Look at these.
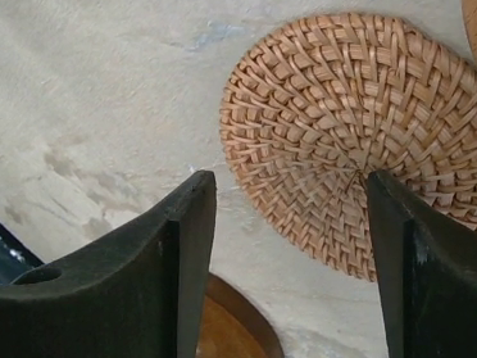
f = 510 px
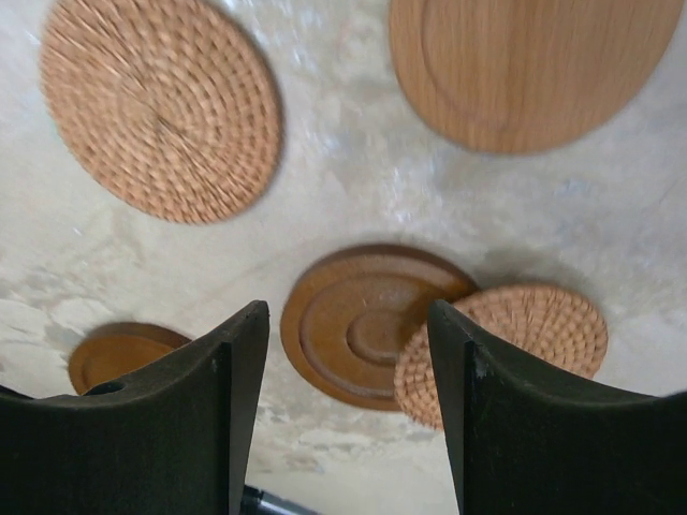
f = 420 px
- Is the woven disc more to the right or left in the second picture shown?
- Left.
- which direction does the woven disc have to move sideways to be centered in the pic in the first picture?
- Left.
